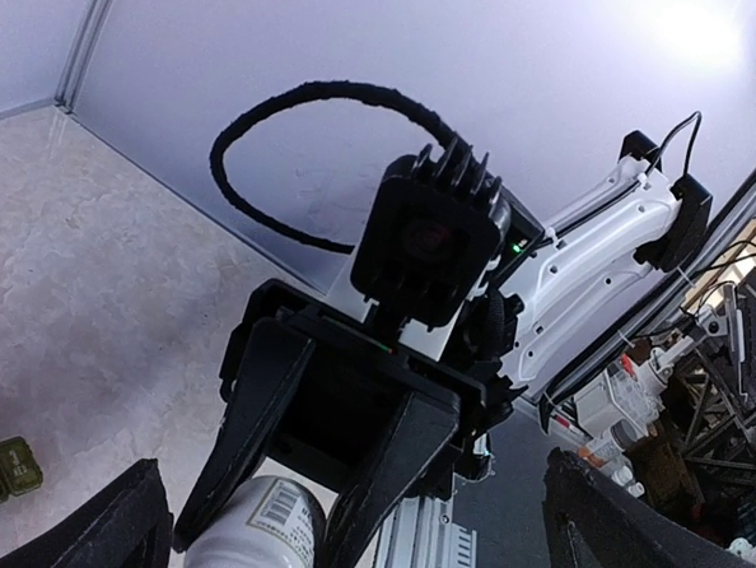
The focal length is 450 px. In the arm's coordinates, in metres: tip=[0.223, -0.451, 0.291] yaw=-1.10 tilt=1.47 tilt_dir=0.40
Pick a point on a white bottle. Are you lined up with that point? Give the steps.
White bottle: pixel (270, 526)
Spot straight below the gripper: (302, 524)
Error right in the image ≈ -0.010 m
Error up in the image ≈ -0.004 m
Image right, in the arm's axes = (cos(yaw), sin(yaw)) = (cos(-1.10), sin(-1.10)) = (0.454, -0.891)
Image up, in the arm's axes = (-sin(yaw), cos(yaw)) = (0.891, 0.454)
Move = error right * image right + error up * image up = -0.010 * (0.454, -0.891) + (-0.004) * (0.891, 0.454) = (-0.008, 0.007) m
Goal = tip + move = (0.223, -0.451) + (-0.008, 0.007) = (0.215, -0.444) m
Distance to move = sqrt((-0.008)^2 + 0.007^2) = 0.011 m
Lined up (within 0.02 m)? 0.011 < 0.02, so yes
